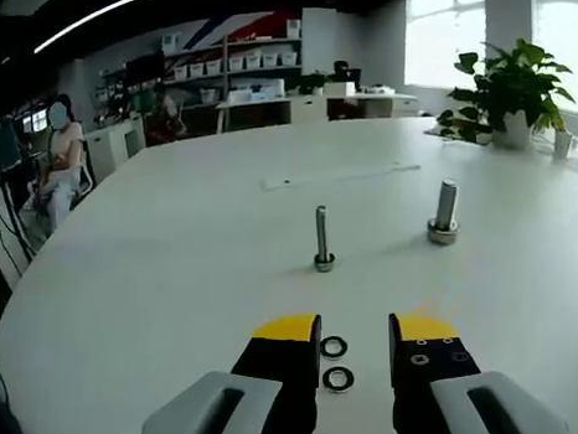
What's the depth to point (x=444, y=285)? about 0.182 m
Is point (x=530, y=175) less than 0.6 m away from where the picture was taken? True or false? true
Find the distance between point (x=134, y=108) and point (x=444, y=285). about 4.705 m
